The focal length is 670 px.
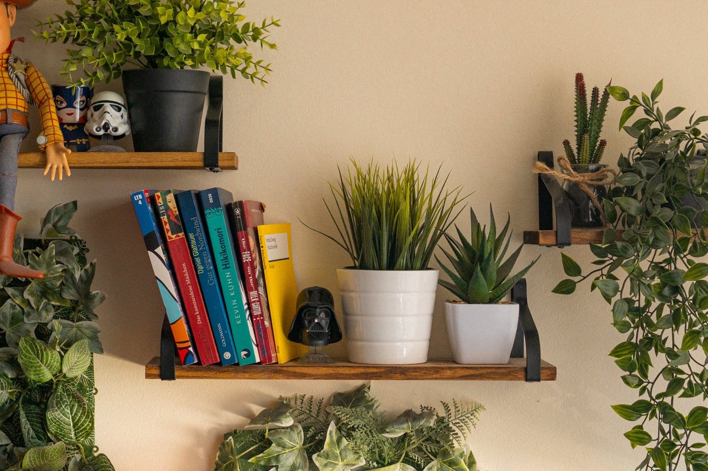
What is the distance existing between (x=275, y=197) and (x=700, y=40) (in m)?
0.81

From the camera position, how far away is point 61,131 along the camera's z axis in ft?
3.50

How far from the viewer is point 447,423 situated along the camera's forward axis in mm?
1188

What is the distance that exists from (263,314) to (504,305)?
39 cm

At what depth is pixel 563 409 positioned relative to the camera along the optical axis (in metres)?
1.22

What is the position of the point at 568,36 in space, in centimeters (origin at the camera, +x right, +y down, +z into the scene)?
(38, -36, 120)

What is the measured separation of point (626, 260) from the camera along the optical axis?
1.07m

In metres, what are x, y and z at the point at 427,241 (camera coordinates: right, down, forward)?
(0.13, 0.01, 1.16)

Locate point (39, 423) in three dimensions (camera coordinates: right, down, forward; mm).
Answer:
(-529, 315, 1134)

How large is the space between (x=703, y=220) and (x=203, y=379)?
0.86 m

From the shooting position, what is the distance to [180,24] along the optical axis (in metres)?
1.01

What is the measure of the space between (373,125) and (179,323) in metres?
0.48

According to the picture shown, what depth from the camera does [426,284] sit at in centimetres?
109

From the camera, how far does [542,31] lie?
1.20m

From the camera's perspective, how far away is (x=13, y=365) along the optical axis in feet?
3.68

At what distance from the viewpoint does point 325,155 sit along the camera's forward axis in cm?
120

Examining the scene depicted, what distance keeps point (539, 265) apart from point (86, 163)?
78 cm

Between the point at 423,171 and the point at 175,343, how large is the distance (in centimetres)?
51
